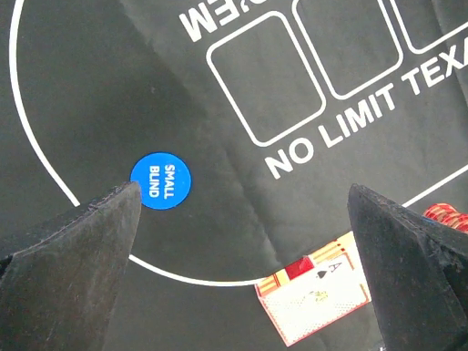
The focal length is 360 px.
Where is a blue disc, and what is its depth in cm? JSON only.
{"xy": [162, 176], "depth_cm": 29.6}
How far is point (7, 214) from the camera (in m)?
0.285
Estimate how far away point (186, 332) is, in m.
0.340
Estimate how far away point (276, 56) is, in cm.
29.1
